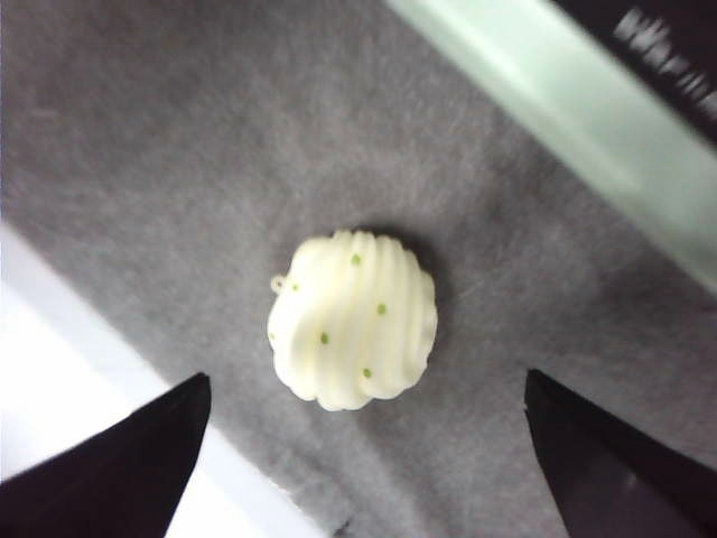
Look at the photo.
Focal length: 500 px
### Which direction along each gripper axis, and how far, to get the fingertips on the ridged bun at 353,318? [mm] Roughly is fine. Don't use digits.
Left five millimetres / up four millimetres / forward thirty millimetres

